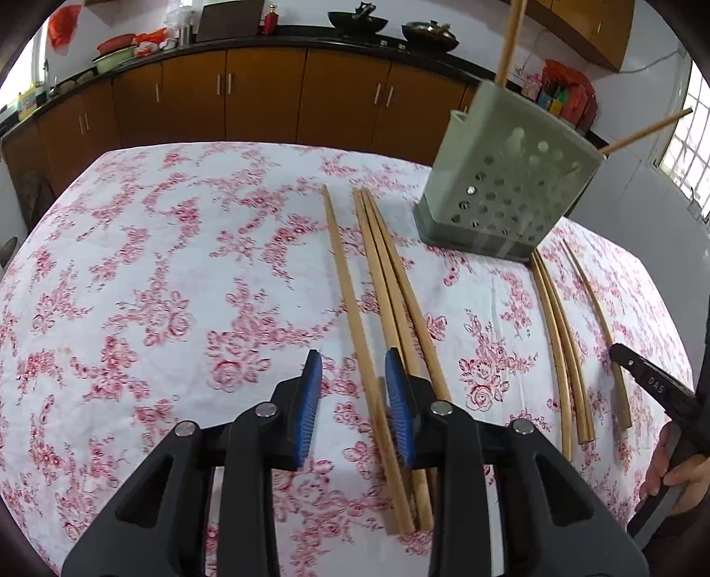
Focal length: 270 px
need distance the spot at [297, 401] to the pale green perforated holder near [502, 186]
Answer in a sentence.

The real-world distance between the spot at [297, 401] and the pale green perforated holder near [502, 186] is approximately 19.6 centimeters.

which one is more distant the spot at [297, 401] or the pale green perforated holder near [502, 186]
Answer in a sentence.

Out of the spot at [297, 401] and the pale green perforated holder near [502, 186], the one further from the camera is the pale green perforated holder near [502, 186].

What's the distance to the spot at [338, 445] from the camera position? Answer in a sentence.

The camera depth at the spot at [338, 445] is 11.7 centimeters.

what is distance of the spot at [506, 287] to the camera
Answer in a sentence.

The camera depth at the spot at [506, 287] is 21.0 centimeters.

The spot at [363, 101] to the spot at [324, 245], how far? Answer in a sentence.

The Euclidean distance from the spot at [363, 101] to the spot at [324, 245] measures 119.2 centimeters.

is the camera less than 40 centimeters away from the spot at [324, 245]

yes

